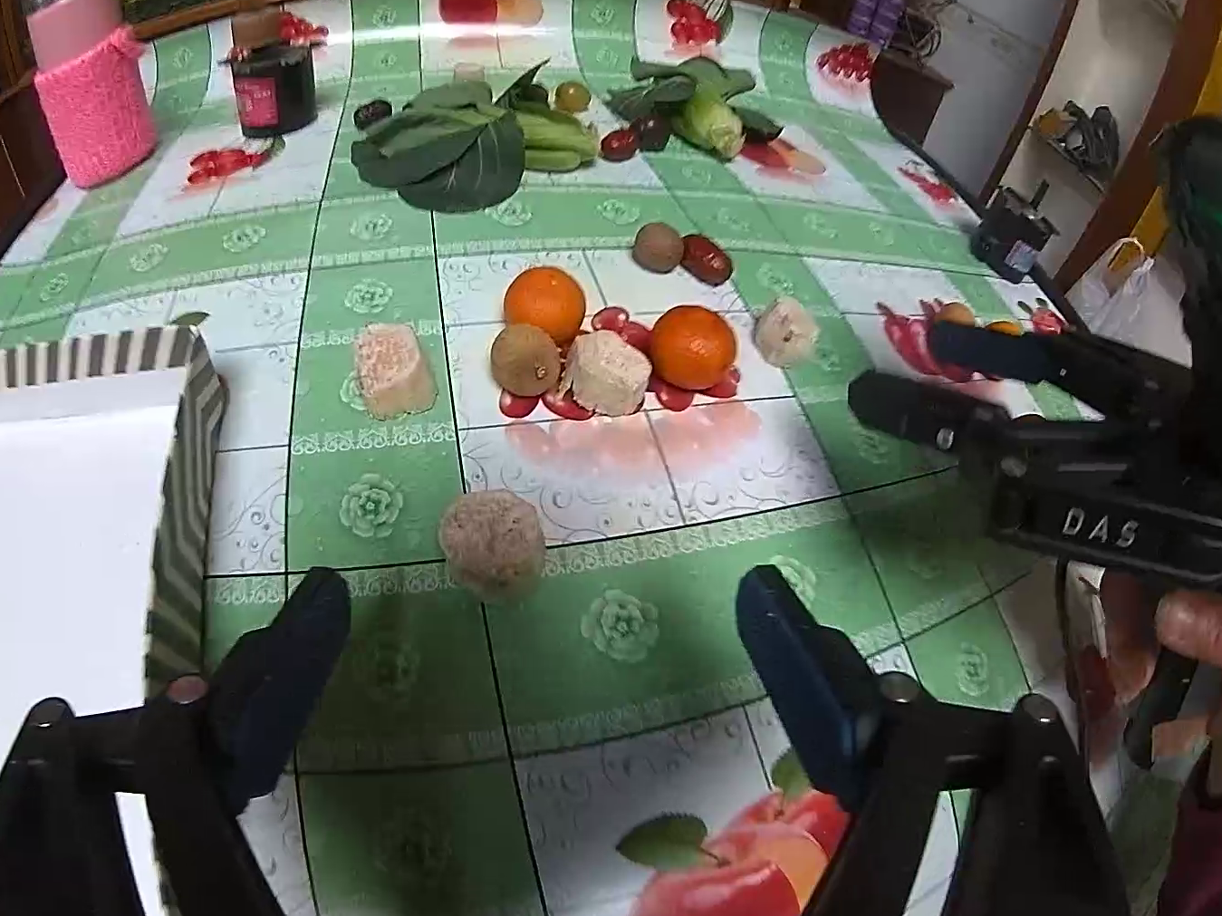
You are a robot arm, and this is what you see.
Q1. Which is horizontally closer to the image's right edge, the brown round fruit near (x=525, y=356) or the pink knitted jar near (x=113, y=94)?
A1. the brown round fruit

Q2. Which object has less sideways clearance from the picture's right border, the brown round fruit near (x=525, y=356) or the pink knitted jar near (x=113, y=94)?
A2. the brown round fruit

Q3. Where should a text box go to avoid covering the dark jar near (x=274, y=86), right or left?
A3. right

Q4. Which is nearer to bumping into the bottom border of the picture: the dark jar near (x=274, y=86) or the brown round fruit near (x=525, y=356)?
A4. the brown round fruit

